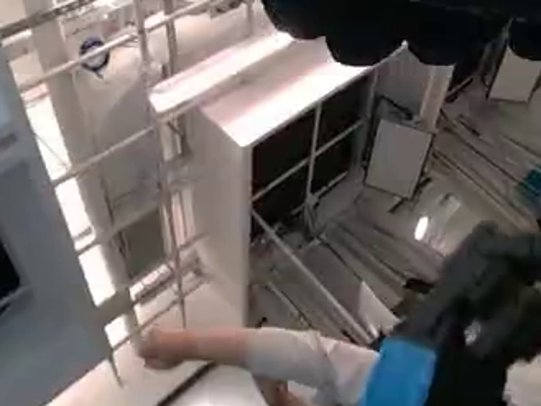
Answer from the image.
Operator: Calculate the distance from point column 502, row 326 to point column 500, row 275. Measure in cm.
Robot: 2.3 centimeters.
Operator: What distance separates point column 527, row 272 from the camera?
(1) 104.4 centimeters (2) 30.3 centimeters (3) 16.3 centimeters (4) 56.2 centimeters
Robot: 2
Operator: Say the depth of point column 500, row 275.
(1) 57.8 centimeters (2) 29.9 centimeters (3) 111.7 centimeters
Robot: 2
